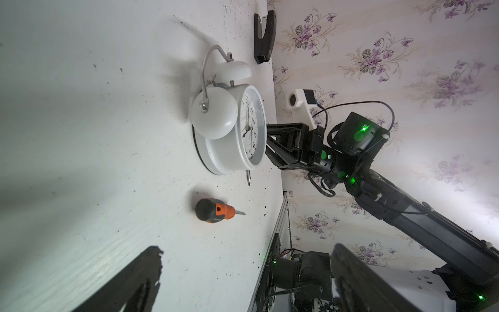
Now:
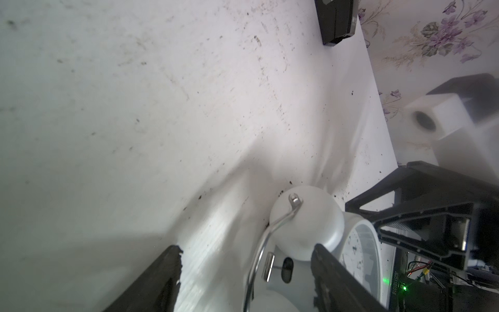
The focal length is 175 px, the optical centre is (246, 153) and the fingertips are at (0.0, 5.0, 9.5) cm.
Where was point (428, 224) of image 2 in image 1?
[285, 138]
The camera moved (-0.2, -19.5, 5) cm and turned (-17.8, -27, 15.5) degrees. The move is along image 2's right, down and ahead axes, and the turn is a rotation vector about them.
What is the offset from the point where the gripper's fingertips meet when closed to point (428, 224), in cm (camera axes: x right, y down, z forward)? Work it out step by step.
Match in image 1: (285, 138)
Lens distortion: small
With the camera's turn undone = (285, 138) rotated by (17.8, 27, -15.5) degrees = (383, 38)
Disparity in y = 38 - 224 = -186 px
Pixels from centre = 38 - 153 = -115 px
Depth = (focal length · move down - pixels from centre · move ahead) / disparity = (175 · (-19.5) - (-115) · 5) / (-186) = (-3412.5 - (-575)) / (-186) = -2837.5 / (-186) = 15.3 cm
Right of the camera ≈ 16.0 cm
Down from the camera ≈ 5.8 cm
Offset = (right, down, depth) - fingertips = (16.0, 5.8, 15.3) - (0.0, 5.0, 9.5) = (16.0, 0.8, 5.8) cm
If I closed now, would that point be between the fingertips? no
